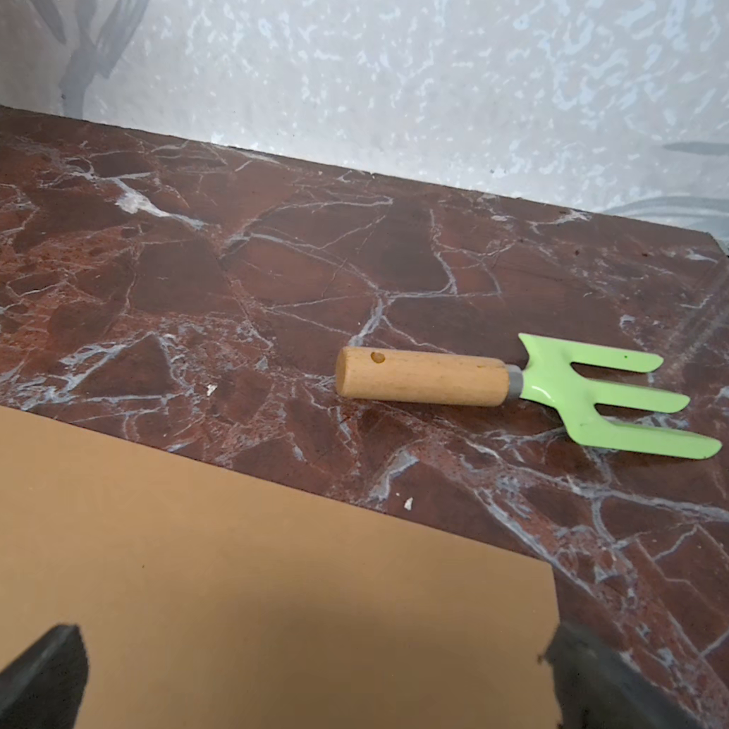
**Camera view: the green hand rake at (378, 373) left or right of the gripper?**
Looks like right.

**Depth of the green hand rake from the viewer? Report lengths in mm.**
The green hand rake sits about 215 millimeters away.

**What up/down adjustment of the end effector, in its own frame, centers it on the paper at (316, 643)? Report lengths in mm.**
Shift 59 millimeters down.

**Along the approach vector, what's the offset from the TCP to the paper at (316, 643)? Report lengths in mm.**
43 millimeters.

